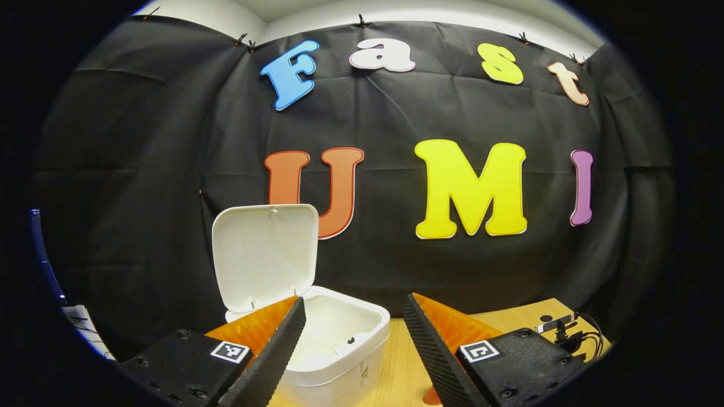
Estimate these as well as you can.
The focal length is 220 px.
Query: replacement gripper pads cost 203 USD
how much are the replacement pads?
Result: 203 USD
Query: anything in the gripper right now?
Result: no, it's empty
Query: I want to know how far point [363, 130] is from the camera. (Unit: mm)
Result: 586 mm
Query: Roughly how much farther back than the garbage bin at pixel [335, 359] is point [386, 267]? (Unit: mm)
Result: 393 mm
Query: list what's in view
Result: open white bin, gripper fingers, colored letters, black curtain, wooden table, cables
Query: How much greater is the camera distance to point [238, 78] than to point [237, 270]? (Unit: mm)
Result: 383 mm
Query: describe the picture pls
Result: A wide-angle view shows two open gripper fingers in front of a white bin with its lid up on a wooden table, with colorful letters spelling "Fast UMI" on a black curtain behind.
